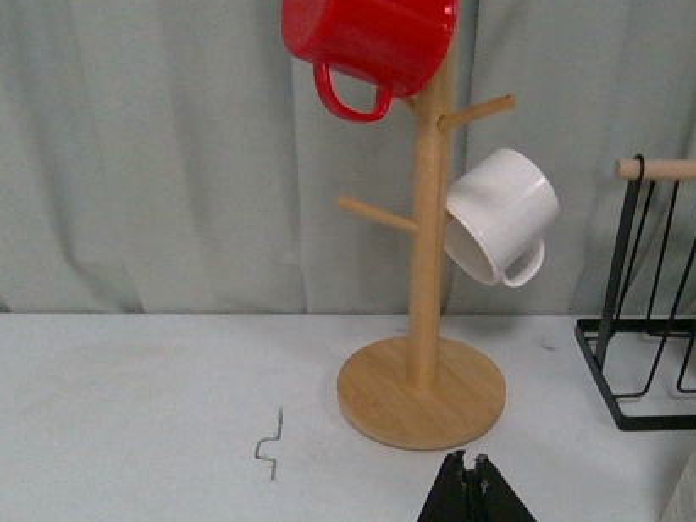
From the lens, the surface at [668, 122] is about 0.503 m away.
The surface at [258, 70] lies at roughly 0.488 m from the camera.
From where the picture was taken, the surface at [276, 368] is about 0.543 m away.
